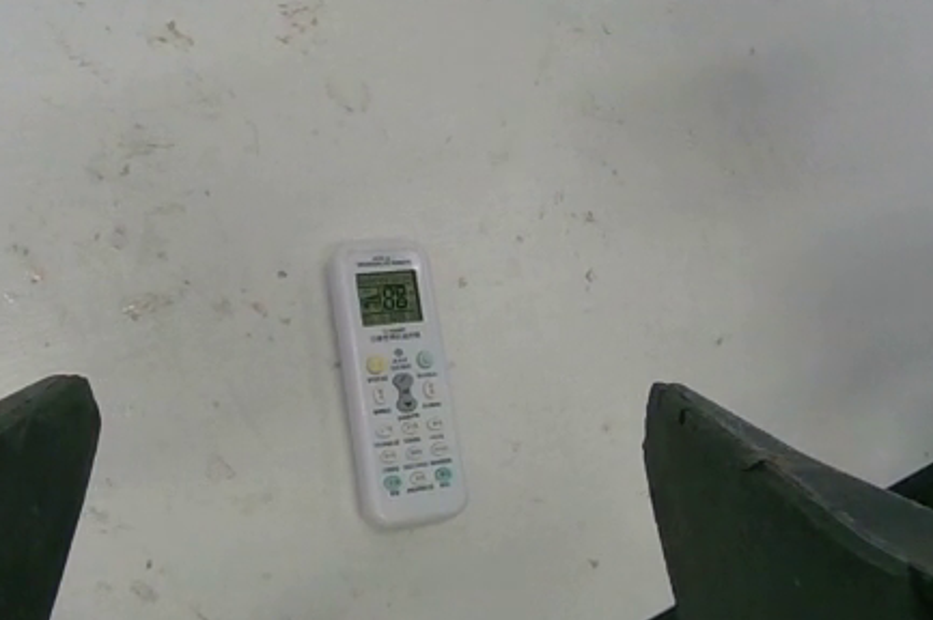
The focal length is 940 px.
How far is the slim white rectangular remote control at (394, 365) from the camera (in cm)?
44.7
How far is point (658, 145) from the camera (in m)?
0.55
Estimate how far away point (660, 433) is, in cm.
14.1
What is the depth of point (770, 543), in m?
0.10
